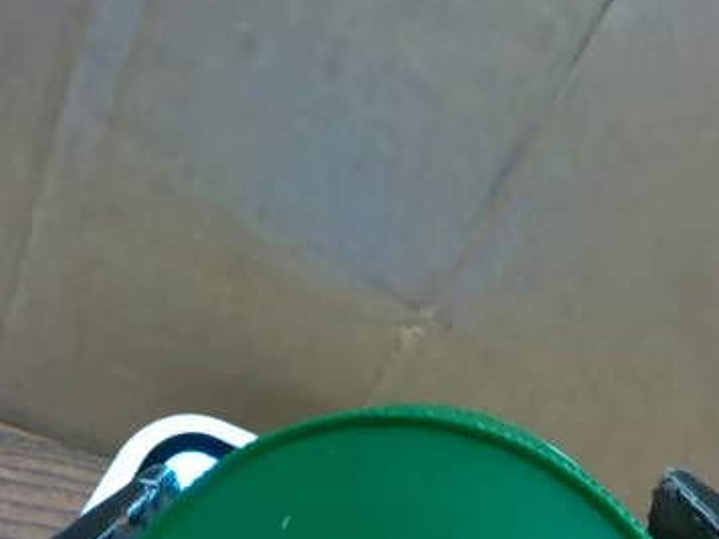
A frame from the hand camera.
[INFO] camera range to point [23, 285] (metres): 0.27
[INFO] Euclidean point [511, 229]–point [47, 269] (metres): 0.18
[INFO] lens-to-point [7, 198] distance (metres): 0.25
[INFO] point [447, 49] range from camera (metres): 0.21
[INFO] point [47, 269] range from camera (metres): 0.26
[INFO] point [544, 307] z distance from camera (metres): 0.25
